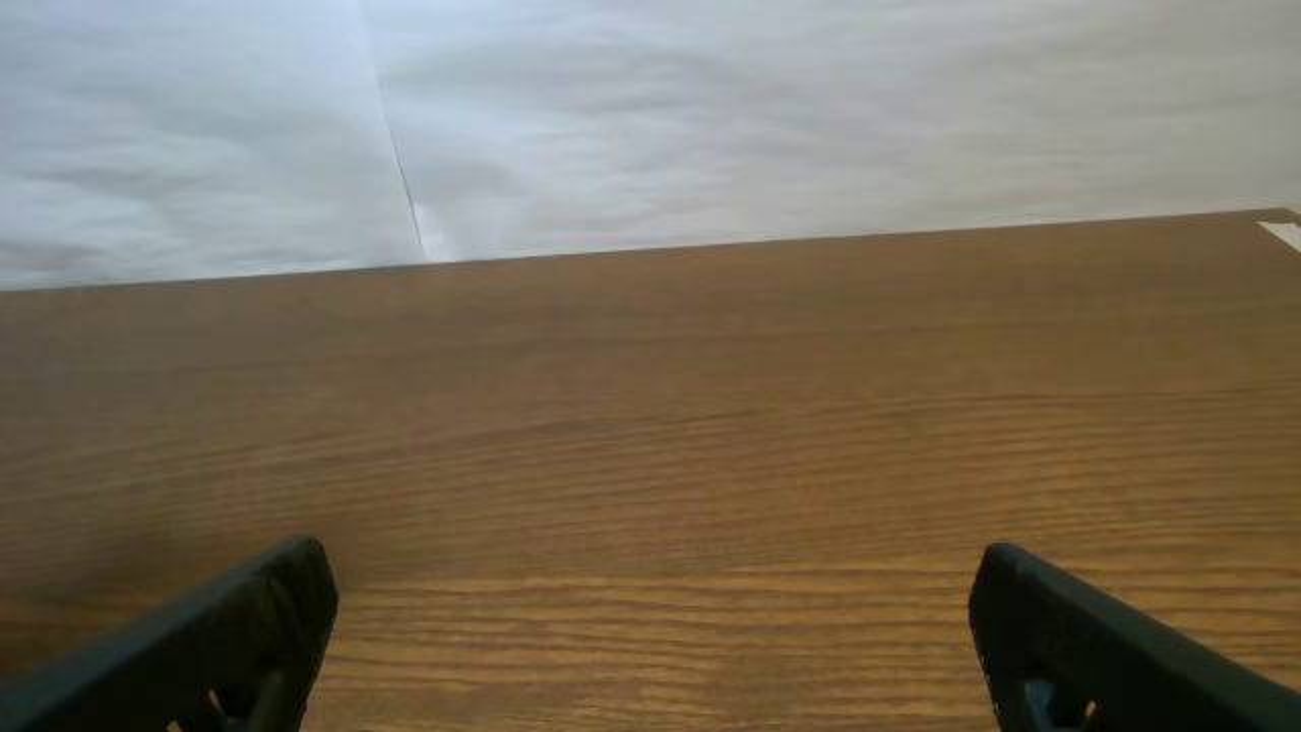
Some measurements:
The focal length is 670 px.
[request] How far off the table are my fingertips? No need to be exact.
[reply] approx. 171 mm
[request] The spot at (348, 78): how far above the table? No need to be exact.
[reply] approx. 172 mm
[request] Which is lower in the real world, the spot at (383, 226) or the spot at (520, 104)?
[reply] the spot at (383, 226)
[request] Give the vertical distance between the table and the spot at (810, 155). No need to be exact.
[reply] approx. 81 mm
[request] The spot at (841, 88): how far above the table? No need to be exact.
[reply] approx. 135 mm
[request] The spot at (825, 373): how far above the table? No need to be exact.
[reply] approx. 0 mm
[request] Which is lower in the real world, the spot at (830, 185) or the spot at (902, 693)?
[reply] the spot at (902, 693)
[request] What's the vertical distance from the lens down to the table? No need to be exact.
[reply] approx. 251 mm
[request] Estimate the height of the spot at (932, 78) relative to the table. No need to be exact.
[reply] approx. 138 mm
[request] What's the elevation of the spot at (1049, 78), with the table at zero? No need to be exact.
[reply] approx. 131 mm
